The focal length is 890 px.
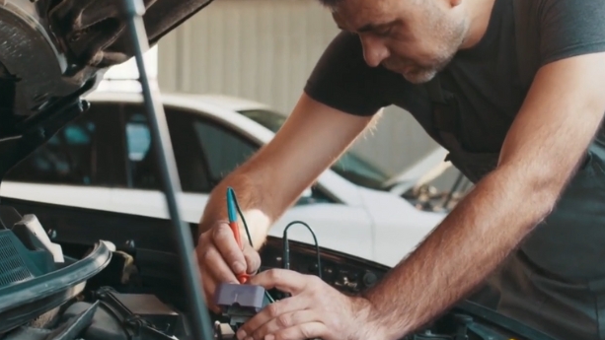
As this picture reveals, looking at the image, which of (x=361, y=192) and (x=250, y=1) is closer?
(x=361, y=192)

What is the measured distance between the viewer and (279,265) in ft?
6.01

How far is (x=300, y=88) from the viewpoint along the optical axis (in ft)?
28.0

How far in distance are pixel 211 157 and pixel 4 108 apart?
238 centimetres

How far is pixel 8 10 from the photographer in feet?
4.39

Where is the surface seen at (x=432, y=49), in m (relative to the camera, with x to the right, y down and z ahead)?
(0.22, -0.21, 1.52)

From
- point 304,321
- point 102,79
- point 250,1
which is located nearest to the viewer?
point 304,321

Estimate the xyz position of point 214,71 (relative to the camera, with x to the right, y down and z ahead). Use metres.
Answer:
(-0.85, -0.96, 8.64)

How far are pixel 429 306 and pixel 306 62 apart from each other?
24.3 ft

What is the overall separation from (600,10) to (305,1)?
7215 millimetres

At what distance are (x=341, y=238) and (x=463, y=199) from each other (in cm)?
246

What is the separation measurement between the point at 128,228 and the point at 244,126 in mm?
2156

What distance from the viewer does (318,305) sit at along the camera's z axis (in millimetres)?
1235

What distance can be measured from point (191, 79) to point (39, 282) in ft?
25.0

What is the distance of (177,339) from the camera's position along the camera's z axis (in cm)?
143

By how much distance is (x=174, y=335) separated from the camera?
4.99 feet

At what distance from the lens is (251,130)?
13.4 feet

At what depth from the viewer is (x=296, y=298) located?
4.05ft

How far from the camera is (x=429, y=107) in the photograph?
173 cm

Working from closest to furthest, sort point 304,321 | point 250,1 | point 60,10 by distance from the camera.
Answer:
point 304,321
point 60,10
point 250,1

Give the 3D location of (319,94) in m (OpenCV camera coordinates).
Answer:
(0.03, -0.16, 1.84)

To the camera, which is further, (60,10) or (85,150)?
(85,150)

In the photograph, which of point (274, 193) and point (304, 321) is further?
point (274, 193)
